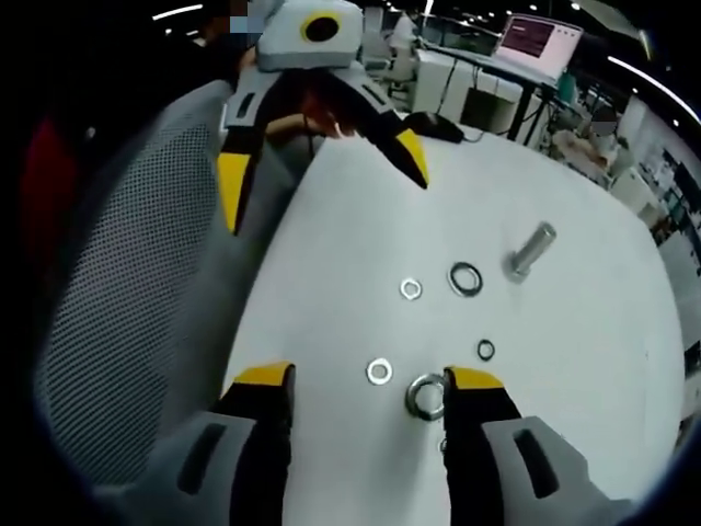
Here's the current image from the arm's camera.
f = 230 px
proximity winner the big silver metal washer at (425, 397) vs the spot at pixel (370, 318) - the big silver metal washer at (425, 397)
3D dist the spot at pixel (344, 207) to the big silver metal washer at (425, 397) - 19.4 cm
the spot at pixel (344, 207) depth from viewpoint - 24.0 cm
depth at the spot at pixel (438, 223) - 23.2 cm
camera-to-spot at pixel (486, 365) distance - 15.5 cm
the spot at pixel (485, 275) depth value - 19.9 cm
